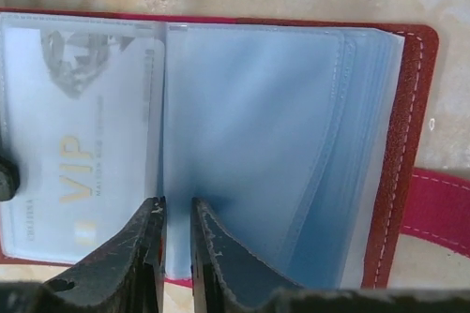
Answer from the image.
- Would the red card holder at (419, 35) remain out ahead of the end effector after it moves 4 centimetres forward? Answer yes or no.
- no
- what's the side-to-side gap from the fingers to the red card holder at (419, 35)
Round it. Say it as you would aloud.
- right seven centimetres
